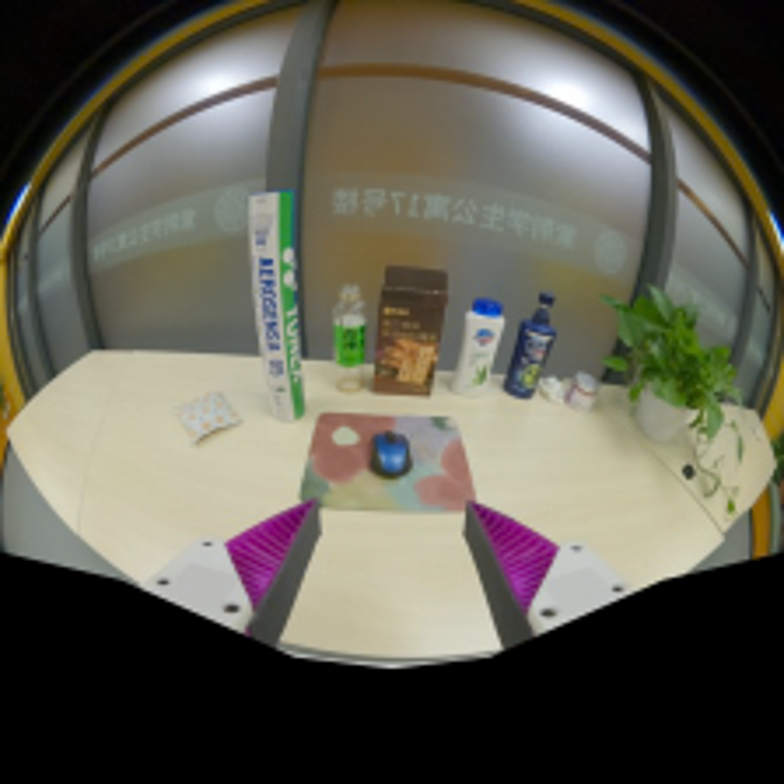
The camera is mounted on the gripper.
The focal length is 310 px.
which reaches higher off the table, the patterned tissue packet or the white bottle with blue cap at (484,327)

white bottle with blue cap

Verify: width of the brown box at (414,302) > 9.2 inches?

no

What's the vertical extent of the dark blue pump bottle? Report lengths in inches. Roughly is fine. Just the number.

7

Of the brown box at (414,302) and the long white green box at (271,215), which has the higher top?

long white green box

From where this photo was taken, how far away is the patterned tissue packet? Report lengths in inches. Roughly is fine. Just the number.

19

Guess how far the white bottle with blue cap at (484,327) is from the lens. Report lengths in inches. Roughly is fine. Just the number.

22

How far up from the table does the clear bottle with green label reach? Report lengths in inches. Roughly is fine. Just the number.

8

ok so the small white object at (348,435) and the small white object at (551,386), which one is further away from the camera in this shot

small white object at (551,386)

